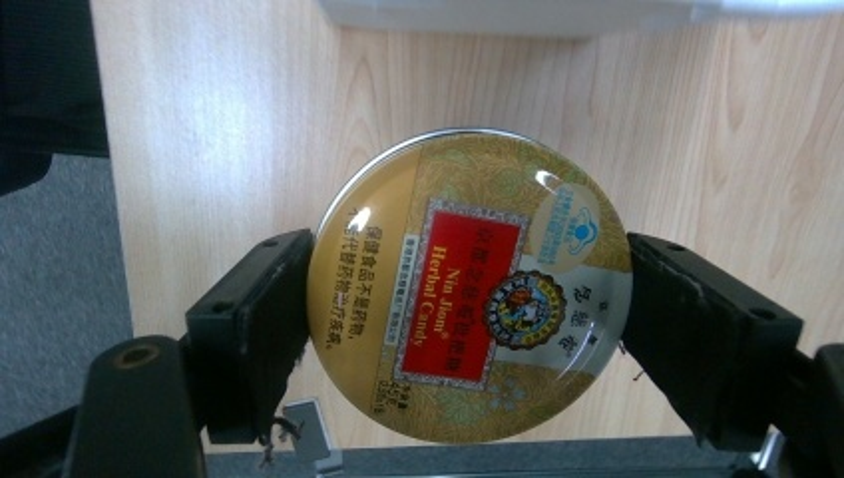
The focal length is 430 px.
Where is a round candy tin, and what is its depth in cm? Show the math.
Pixel: (470, 277)
Opposite edges: (309, 285), (630, 285)
Apparent size = 630 - 309 = 321 px
True size ≈ 6.5 cm
Distance from the camera = focal length * true size / apparent size = 430 * 6.5 / 321 = 8.7 cm
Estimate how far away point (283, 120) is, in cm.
22.7
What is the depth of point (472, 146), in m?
0.080
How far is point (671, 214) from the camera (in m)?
0.271
